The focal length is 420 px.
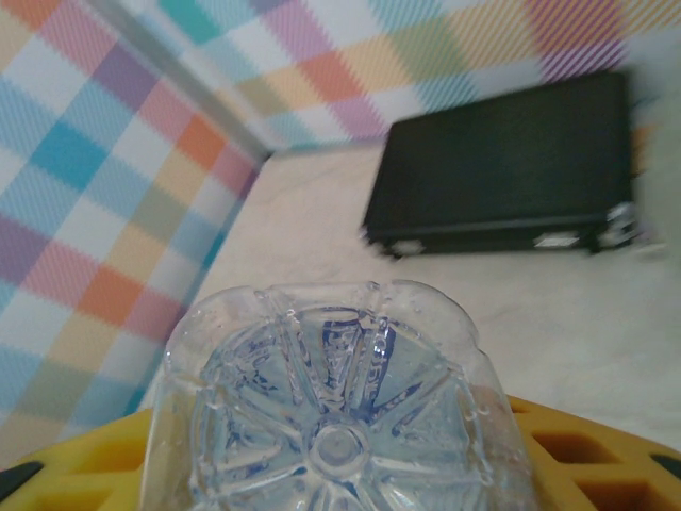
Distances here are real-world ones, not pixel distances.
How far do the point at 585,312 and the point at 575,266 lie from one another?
0.171 feet

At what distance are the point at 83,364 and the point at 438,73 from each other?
0.74m

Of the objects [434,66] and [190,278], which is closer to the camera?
[434,66]

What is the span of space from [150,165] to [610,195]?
0.73 meters

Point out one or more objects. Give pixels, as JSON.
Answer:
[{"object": "bottle", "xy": [335, 426]}]

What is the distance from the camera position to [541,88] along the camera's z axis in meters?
0.49

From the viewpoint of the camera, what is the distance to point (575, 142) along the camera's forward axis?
430mm

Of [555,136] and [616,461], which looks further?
[555,136]

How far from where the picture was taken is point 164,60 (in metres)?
0.76

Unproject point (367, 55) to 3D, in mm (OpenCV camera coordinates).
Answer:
(46, -290, 600)

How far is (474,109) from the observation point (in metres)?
0.54

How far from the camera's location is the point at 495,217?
440 mm

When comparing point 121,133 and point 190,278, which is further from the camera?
point 190,278

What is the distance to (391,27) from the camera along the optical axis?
0.54 meters

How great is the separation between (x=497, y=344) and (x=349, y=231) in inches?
11.43

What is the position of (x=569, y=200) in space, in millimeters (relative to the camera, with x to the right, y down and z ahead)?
(227, -54, 402)

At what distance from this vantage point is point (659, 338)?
14.33 inches

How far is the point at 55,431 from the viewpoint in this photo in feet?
2.27
